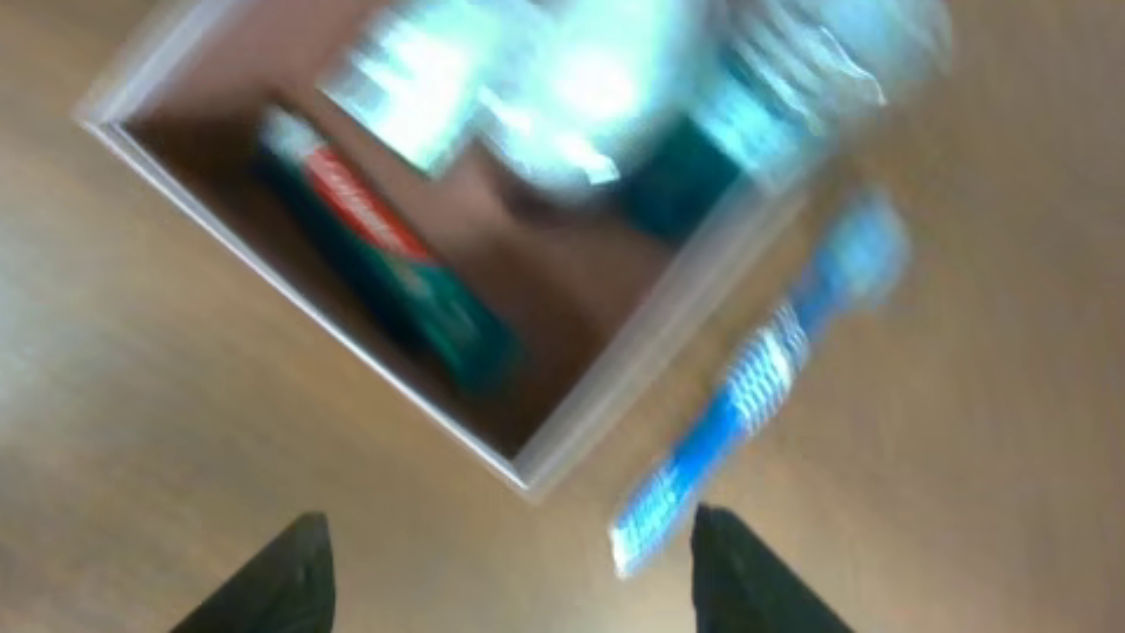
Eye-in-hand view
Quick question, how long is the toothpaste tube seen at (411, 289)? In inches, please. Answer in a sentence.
The overall length of the toothpaste tube seen at (411, 289) works out to 5.8 inches.

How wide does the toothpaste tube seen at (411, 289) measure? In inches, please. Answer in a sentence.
The width of the toothpaste tube seen at (411, 289) is 1.4 inches.

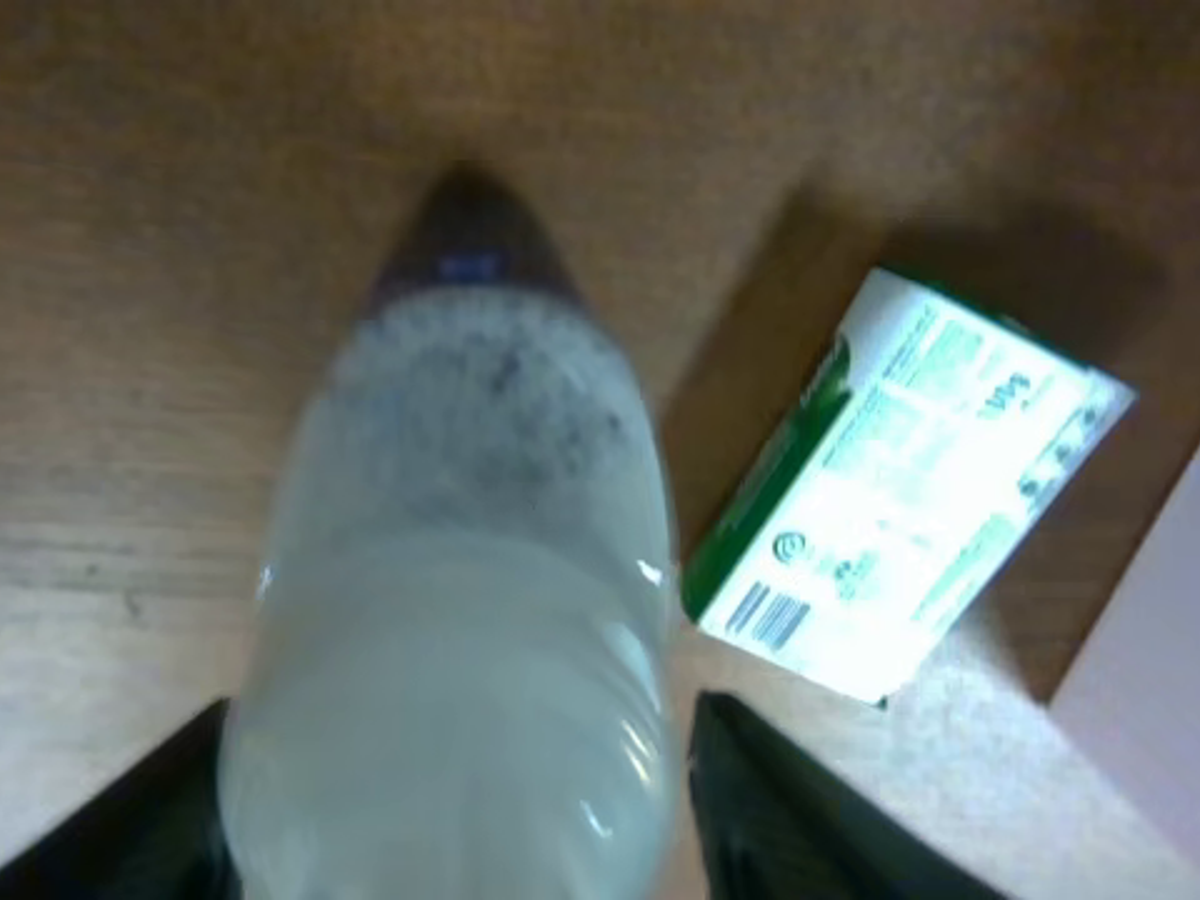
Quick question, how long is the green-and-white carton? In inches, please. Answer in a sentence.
The overall length of the green-and-white carton works out to 3.4 inches.

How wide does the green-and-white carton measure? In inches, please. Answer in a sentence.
The width of the green-and-white carton is 2.2 inches.

